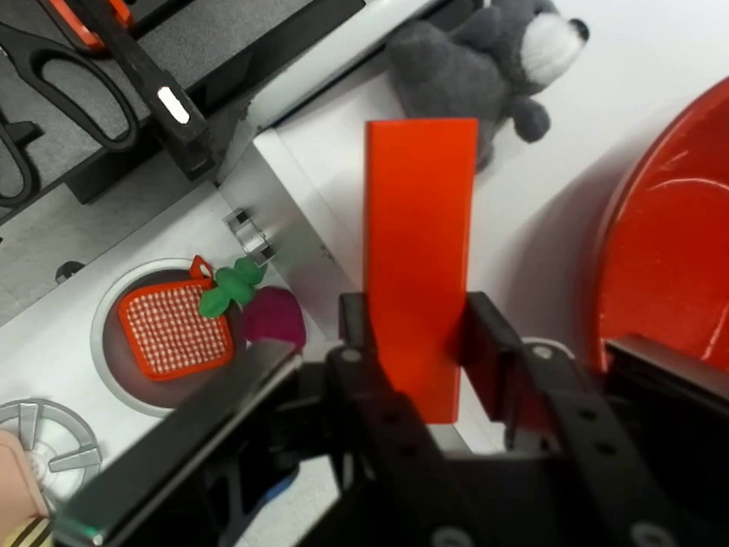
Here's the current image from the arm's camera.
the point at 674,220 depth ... 22.2 cm
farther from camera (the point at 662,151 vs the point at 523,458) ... the point at 662,151
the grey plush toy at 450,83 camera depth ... 16.8 cm
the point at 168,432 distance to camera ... 9.7 cm
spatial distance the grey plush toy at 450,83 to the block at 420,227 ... 4.7 cm
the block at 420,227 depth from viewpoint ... 15.4 cm
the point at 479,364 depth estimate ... 15.6 cm
